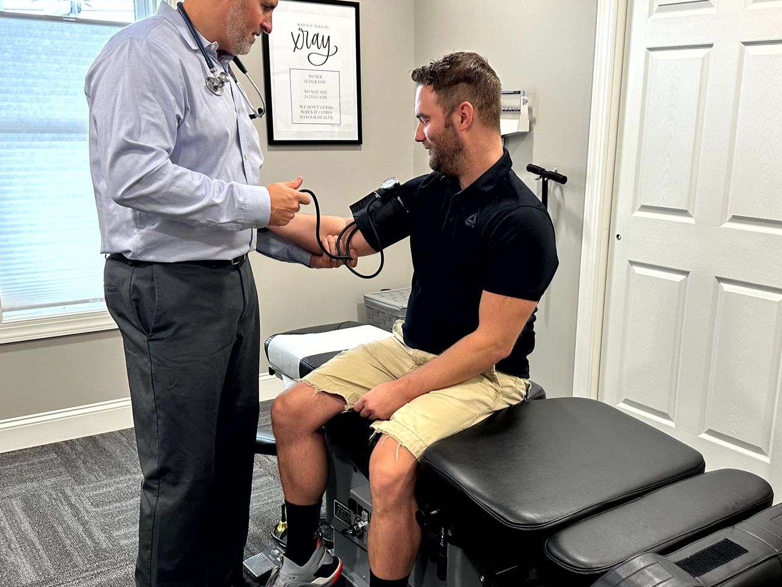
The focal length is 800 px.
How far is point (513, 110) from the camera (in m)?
3.23
